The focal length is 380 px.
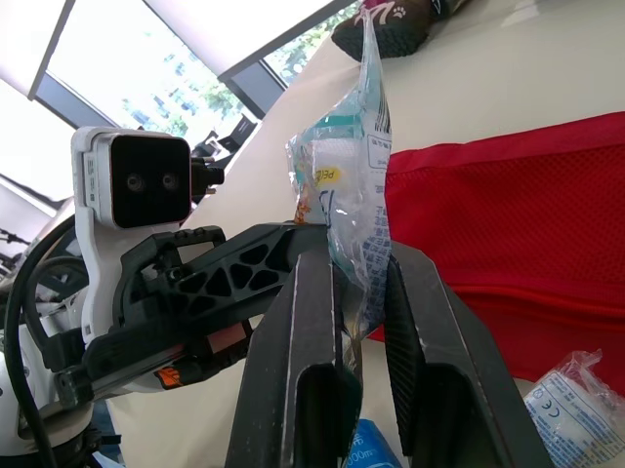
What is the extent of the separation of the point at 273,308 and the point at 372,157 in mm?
38

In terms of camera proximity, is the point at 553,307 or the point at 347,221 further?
the point at 553,307

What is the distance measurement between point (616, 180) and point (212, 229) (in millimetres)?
225

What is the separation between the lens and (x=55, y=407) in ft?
0.69

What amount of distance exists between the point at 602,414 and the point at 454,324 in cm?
14.2

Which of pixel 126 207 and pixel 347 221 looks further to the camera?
pixel 126 207

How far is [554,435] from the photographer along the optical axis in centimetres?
15.8

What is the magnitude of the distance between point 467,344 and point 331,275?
1.05 inches

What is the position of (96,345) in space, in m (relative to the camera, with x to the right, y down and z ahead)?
(-0.080, 0.041, 0.138)

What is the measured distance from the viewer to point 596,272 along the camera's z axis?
18.9cm

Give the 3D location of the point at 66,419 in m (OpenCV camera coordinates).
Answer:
(-0.152, 0.114, 0.230)

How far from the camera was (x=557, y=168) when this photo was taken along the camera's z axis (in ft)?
0.79

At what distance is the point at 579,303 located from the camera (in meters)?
0.18

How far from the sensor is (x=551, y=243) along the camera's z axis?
0.710ft

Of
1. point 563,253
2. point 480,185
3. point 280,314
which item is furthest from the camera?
point 480,185

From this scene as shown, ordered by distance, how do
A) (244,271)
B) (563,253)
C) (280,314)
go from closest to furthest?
(280,314), (244,271), (563,253)

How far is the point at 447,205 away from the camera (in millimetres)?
289

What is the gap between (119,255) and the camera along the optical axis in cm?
16.8

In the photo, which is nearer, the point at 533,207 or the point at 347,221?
the point at 347,221

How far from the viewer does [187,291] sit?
0.495 feet

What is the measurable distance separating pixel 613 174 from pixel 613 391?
0.13 metres

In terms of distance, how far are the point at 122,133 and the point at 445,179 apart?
9.23 inches

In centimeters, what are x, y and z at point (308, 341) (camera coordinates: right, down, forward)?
(-0.1, 1.7, 6.1)
